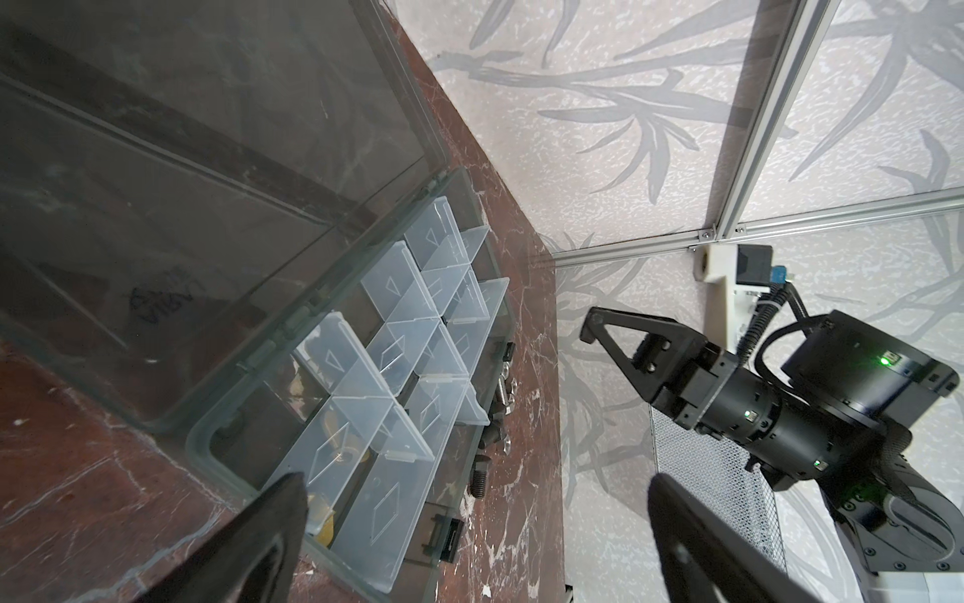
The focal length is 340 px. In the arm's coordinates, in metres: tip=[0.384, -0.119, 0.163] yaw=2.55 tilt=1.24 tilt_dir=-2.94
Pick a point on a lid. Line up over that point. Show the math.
Lid: pixel (219, 134)
Where the gripper would land: (182, 460)
Gap right in the picture ≈ -0.015 m (measured in the arm's xy plane; from this camera angle, the point appears right of the landing spot)
Gap up in the picture ≈ 0.155 m
Picture right, in the arm's axes = (cos(yaw), sin(yaw)) = (cos(2.55), sin(2.55)) = (-0.830, 0.558)
Picture up, in the arm's axes = (-sin(yaw), cos(yaw)) = (-0.558, -0.830)
Move = gap right × picture right + gap up × picture up = -0.015 × (-0.830, 0.558) + 0.155 × (-0.558, -0.830) = (-0.074, -0.137) m
Goal = tip + move = (0.384, -0.119) + (-0.074, -0.137) = (0.310, -0.256) m
Distance to move = √((-0.074)² + (-0.137)²) = 0.156 m
Lined up to begin with (within 0.02 m)? 0.156 ≥ 0.02, so no
